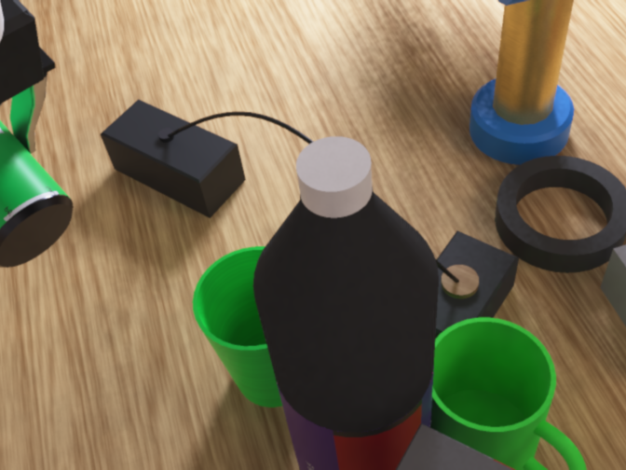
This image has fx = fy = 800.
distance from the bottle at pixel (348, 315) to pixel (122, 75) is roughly 58.8 centimetres
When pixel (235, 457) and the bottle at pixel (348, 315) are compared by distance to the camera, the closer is the bottle at pixel (348, 315).
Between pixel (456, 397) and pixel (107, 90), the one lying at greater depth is pixel (107, 90).
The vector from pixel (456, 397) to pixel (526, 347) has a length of 9.0 centimetres.
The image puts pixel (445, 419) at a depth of 48.6 centimetres.
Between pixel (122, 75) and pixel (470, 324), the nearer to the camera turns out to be pixel (470, 324).
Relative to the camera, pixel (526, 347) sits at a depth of 51.7 centimetres.
